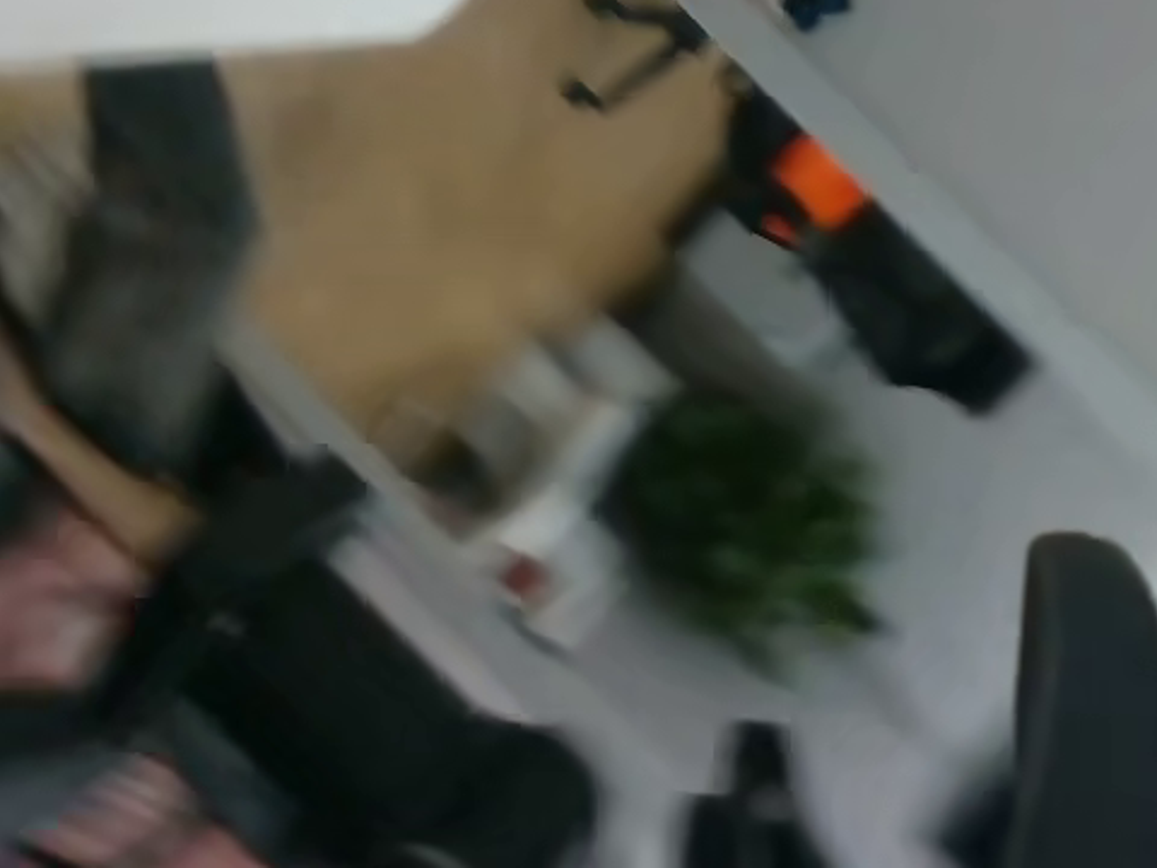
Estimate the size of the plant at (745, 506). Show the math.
Actual span ≈ 85.1 cm
Endpoints: (677, 397), (827, 639)
Apparent span = √((827 - 677)² + (639 - 397)²) = 285 px
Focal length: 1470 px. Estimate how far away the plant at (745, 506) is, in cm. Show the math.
Depth = focal length · actual span / apparent span = 1470 · 85.1 / 285 = 438.9 cm
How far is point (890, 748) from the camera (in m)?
4.470
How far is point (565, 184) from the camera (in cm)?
361.6
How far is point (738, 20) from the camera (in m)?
1.557
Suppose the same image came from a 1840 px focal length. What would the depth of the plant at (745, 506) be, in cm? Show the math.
Depth = focal length · actual span / apparent span = 1840 · 85.1 / 285 = 549.4 cm
